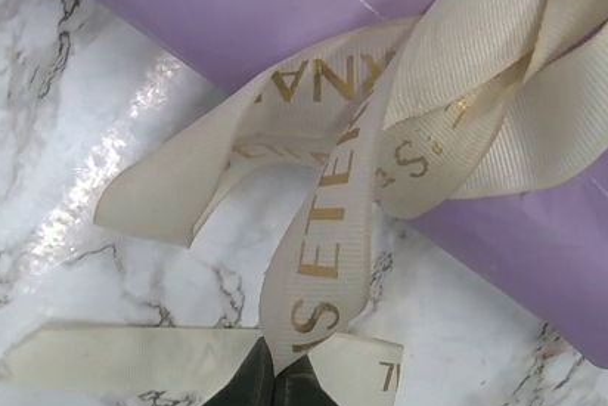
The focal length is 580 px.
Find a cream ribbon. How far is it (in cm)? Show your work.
Location: (499, 93)
Endpoints: (402, 20), (516, 191)
Span in pixels = sqrt((516 - 402)**2 + (191 - 20)**2) = 206 px
Real span ~ 4.6 cm
Distance = focal length * real span / span in pixels = 580 * 4.6 / 206 = 13.0 cm
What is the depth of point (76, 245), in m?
0.192
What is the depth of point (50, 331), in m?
0.201
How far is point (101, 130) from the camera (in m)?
0.180
